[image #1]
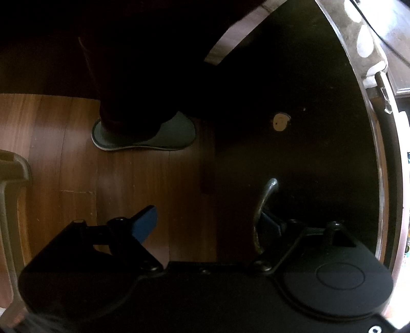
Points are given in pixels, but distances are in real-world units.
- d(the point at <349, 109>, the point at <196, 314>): 0.29m
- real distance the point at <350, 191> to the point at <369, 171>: 0.04m
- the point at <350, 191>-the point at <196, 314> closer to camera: The point at <196, 314>
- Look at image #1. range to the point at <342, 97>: 0.21m
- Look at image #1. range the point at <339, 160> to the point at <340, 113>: 0.07m
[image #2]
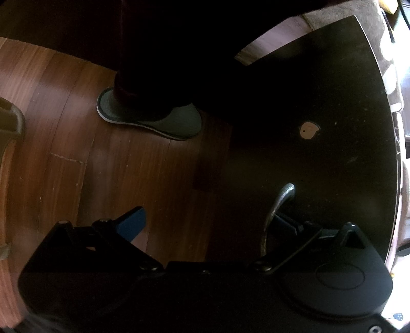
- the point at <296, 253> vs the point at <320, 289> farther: The point at <296, 253>
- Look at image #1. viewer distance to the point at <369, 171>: 0.18m
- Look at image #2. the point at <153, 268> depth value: 0.06m
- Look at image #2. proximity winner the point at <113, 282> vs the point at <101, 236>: The point at <113, 282>
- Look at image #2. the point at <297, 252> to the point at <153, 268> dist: 0.06m
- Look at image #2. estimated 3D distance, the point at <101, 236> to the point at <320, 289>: 0.09m
